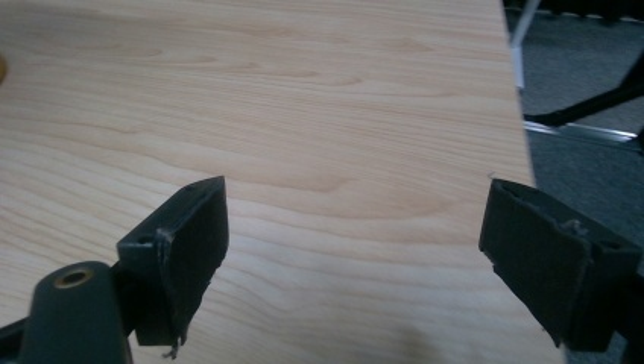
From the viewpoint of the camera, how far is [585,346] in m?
0.068

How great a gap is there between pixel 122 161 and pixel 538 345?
21.5 cm

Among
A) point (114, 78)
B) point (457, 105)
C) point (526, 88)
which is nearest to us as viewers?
point (457, 105)

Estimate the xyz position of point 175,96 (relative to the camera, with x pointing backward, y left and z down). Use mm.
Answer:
(-231, 102, -60)

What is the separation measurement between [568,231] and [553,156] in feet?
4.037

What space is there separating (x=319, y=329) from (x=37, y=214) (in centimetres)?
15.0

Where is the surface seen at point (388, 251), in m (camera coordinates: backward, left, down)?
(-0.145, -0.029, 0.031)

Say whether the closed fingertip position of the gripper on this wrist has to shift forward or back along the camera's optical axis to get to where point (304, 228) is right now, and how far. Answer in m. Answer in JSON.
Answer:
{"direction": "forward", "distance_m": 0.042}

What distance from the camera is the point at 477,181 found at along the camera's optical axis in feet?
0.567

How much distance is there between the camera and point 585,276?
0.063 meters

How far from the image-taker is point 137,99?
22.8cm

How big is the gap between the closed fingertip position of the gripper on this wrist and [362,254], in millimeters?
42

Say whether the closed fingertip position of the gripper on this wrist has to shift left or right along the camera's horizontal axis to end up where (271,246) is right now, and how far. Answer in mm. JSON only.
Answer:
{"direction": "left", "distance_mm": 31}

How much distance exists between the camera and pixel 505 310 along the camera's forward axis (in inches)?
5.00

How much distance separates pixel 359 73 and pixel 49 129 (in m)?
0.210

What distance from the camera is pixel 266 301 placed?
5.16 inches

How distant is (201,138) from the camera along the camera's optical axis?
199mm

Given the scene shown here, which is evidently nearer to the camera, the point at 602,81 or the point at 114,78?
the point at 114,78

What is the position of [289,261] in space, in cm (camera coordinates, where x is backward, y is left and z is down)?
(-14.3, 1.4, 3.5)

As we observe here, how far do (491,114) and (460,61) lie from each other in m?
0.069

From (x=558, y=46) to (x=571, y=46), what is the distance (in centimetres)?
6.5

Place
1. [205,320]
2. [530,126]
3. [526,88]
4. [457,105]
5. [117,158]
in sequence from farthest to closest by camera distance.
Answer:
[526,88]
[530,126]
[457,105]
[117,158]
[205,320]

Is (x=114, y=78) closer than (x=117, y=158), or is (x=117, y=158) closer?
(x=117, y=158)

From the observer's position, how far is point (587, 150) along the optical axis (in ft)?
3.553

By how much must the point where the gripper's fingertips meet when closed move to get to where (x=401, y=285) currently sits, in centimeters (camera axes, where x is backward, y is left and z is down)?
(-2.2, -2.4, 3.6)

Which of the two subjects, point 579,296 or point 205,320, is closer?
point 579,296

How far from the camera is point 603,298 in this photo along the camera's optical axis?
0.064 m
